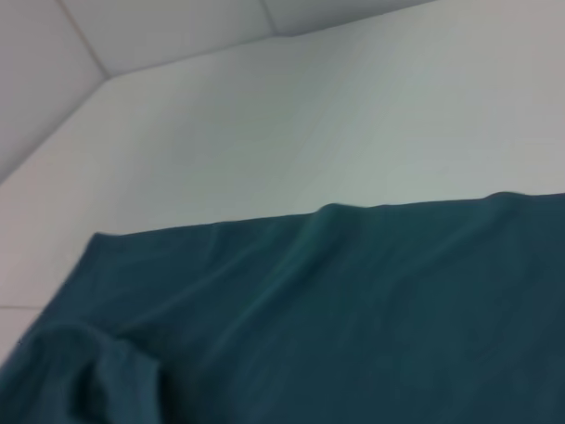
**Question:** How far is the point at (x=542, y=84) to the shirt at (x=342, y=320) (centimeters)? Roughly is fine.
**Answer:** That's roughly 33 centimetres.

**Question:** distance from camera to the point at (x=285, y=146) (centimeters)? Roughly is fine.
**Answer:** About 67 centimetres.

**Question:** Assess if the shirt at (x=342, y=320) is at a larger distance from the camera than the point at (x=557, y=6). Write 1 for yes and 0 for no.
**Answer:** 0

**Question:** depth of the point at (x=542, y=84)
I need it in centimeters. Roughly is fine.
**Answer:** Estimated at 56 centimetres.

**Question:** How far back from the point at (x=274, y=90) is the point at (x=86, y=68) along the optical axis (centimeters)? Roughly is fine.
**Answer:** 30 centimetres.

**Question:** Give the depth of the point at (x=564, y=322) relative to the camera. I need it in centimeters. Roughly is fine.
**Answer:** Somewhere near 35 centimetres.

**Question:** Is distance camera to the point at (x=48, y=45) smaller than 70 centimetres? Write 1 for yes and 0 for no.
**Answer:** 0

